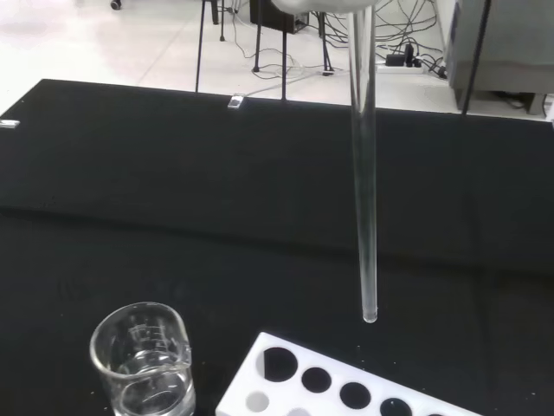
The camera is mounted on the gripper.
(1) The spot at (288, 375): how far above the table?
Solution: 8.5 cm
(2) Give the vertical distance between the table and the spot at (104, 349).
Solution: 8.1 cm
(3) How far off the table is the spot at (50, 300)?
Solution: 0.0 cm
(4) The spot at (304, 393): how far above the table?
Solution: 8.8 cm
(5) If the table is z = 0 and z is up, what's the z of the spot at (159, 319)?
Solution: 8.1 cm
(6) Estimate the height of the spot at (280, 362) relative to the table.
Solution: 8.6 cm
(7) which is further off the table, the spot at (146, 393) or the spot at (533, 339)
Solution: the spot at (146, 393)
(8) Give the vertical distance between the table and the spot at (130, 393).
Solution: 7.2 cm
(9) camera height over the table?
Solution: 41.9 cm
